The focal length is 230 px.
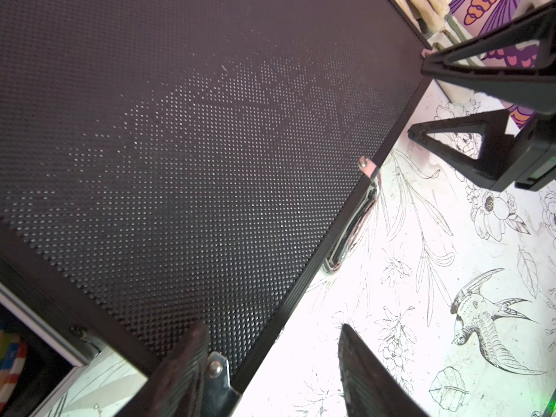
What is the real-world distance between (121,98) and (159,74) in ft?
0.07

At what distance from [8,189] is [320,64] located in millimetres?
175

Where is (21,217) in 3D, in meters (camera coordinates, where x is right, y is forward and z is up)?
(-0.095, 0.085, -0.003)

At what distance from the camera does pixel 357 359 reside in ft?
0.25

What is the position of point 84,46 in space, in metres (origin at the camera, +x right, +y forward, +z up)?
(-0.089, 0.105, 0.070)

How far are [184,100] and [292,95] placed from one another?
66mm

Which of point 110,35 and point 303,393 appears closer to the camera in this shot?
point 110,35

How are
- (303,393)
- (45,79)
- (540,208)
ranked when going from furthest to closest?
(540,208) > (303,393) > (45,79)

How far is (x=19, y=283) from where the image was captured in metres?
0.11

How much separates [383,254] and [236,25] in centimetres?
20.7

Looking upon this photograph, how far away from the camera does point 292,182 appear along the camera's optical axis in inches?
5.22

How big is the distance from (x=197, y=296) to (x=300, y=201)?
0.07 m

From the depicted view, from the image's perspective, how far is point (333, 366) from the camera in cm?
18.2

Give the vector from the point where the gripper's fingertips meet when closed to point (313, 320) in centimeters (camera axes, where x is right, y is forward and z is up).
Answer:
(2.9, 8.7, -3.2)

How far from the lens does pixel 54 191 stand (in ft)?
0.30

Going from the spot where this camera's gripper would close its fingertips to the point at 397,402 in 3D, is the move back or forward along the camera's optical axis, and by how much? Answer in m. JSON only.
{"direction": "back", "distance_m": 0.036}

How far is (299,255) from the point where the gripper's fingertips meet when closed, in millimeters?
40

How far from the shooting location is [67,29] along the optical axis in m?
0.10

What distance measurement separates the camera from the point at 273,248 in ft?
0.39

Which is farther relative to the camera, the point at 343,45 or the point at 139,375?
the point at 343,45

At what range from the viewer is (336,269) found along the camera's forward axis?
0.652ft

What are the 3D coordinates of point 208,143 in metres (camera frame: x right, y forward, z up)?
(-0.036, 0.119, 0.031)

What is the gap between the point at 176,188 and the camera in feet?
0.35

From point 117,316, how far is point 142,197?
0.148ft

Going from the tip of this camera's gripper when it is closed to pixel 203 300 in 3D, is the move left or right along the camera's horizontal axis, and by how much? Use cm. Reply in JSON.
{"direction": "left", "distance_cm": 3.1}

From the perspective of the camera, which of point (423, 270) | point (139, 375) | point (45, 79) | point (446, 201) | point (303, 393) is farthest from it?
point (446, 201)

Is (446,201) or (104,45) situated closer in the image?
(104,45)
